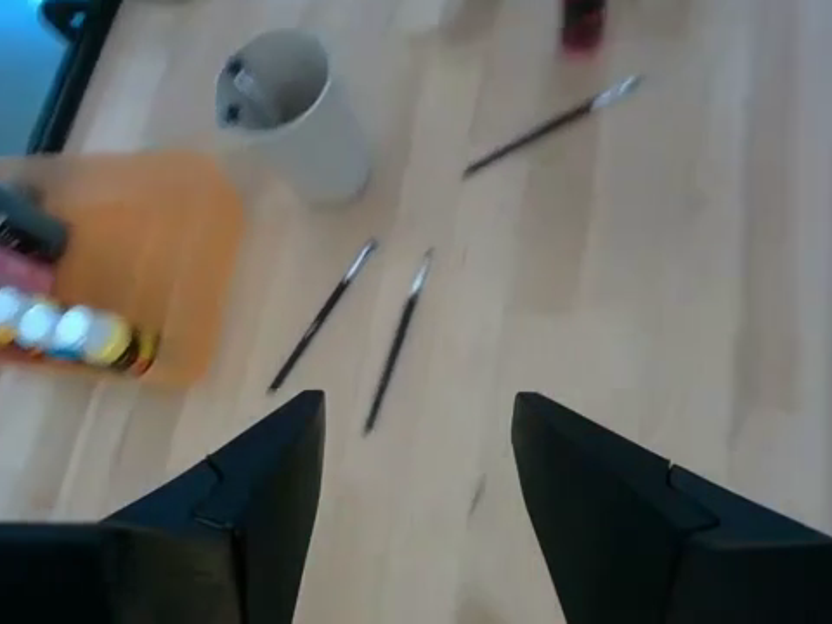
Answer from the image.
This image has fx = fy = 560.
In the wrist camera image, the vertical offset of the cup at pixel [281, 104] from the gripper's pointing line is 62 millimeters up.
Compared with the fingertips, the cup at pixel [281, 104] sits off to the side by 72 millimeters to the left.
